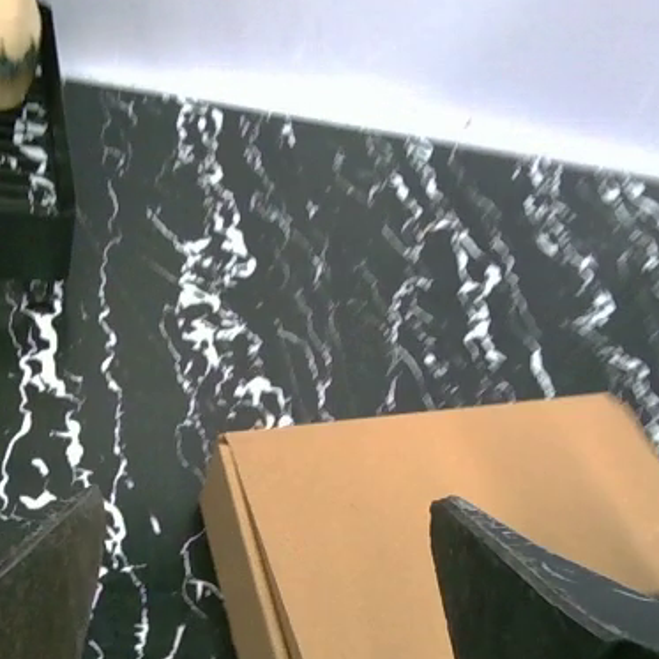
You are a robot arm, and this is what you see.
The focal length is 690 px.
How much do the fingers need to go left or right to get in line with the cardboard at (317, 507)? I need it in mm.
19 mm to the right.

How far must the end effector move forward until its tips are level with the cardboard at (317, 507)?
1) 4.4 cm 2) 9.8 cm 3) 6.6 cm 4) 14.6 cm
2

